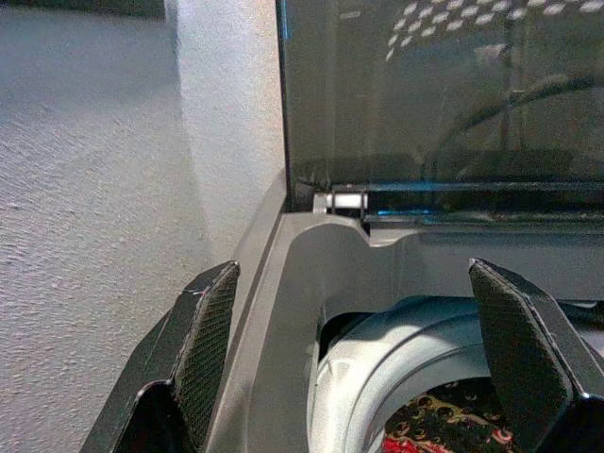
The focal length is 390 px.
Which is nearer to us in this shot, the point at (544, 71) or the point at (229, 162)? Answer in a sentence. Comparing the point at (544, 71) with the point at (229, 162), the nearer to the camera is the point at (544, 71).
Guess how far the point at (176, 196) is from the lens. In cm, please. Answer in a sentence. From the viewpoint of this photo, the point at (176, 196) is 45.6 centimeters away.
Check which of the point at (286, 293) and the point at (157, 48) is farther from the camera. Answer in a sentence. Looking at the point at (286, 293) and the point at (157, 48), the one further back is the point at (157, 48).
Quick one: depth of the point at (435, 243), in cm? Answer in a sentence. The point at (435, 243) has a depth from the camera of 29.3 centimeters.
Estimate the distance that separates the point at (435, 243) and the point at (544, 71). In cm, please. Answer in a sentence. The straight-line distance between the point at (435, 243) and the point at (544, 71) is 13.7 centimeters.
